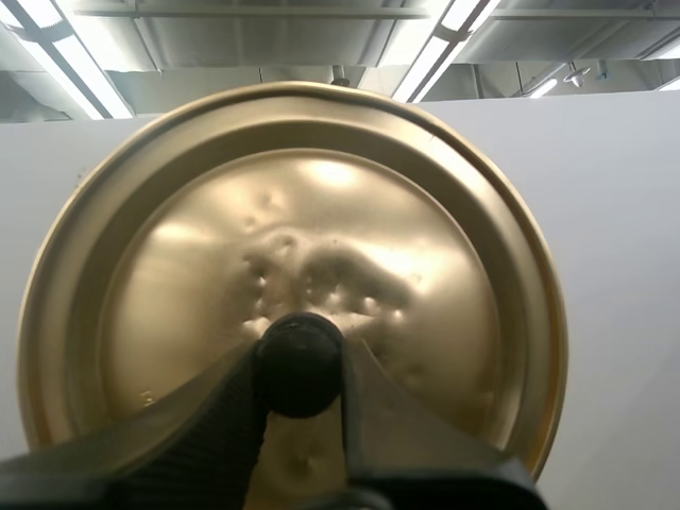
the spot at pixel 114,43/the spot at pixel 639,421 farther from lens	the spot at pixel 114,43
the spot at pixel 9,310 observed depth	0.4 meters
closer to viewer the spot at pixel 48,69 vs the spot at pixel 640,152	the spot at pixel 640,152
